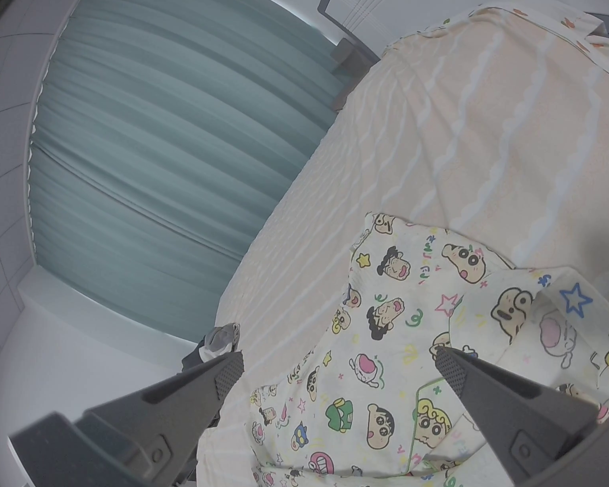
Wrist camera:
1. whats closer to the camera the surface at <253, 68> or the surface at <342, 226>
The surface at <342, 226>.
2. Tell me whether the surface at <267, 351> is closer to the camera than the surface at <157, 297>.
Yes.
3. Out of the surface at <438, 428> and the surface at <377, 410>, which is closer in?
The surface at <438, 428>.
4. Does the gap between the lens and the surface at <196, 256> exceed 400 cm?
No.
